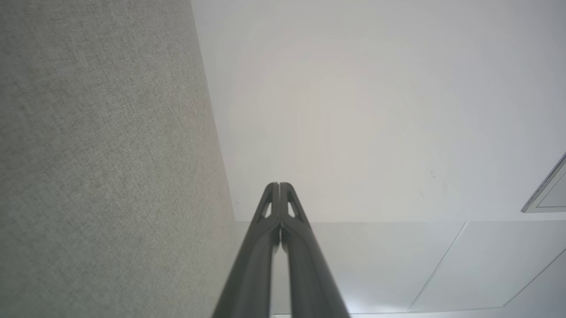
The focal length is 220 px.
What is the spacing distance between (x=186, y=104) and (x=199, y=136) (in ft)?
0.19

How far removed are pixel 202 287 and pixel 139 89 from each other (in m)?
0.29

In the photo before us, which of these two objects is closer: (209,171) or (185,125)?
(185,125)

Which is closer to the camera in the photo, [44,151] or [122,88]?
[44,151]

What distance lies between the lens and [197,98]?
31.4 centimetres

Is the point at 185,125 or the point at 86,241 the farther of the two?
the point at 185,125

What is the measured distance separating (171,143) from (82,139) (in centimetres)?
10.0

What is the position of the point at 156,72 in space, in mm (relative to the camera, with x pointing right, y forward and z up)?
(-124, 211, 77)

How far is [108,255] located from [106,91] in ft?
0.39

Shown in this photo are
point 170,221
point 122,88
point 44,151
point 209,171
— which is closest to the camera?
point 44,151

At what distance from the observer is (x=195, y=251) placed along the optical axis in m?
0.29

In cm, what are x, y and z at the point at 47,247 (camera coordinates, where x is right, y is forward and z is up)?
(-13.1, 11.2, -5.5)

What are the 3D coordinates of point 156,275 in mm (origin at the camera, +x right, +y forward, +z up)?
(-124, 206, -124)

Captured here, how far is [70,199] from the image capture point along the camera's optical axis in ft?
0.41

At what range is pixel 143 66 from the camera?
193mm

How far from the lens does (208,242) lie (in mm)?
341

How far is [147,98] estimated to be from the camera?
0.20 metres

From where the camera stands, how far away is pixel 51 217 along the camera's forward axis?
114mm

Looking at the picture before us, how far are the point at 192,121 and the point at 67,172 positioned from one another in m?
0.17

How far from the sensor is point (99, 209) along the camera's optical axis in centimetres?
14.5

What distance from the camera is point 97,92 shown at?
5.65 inches

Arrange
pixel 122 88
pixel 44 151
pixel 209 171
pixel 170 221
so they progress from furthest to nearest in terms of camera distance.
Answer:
pixel 209 171 > pixel 170 221 > pixel 122 88 > pixel 44 151

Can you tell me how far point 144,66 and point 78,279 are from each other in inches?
6.78
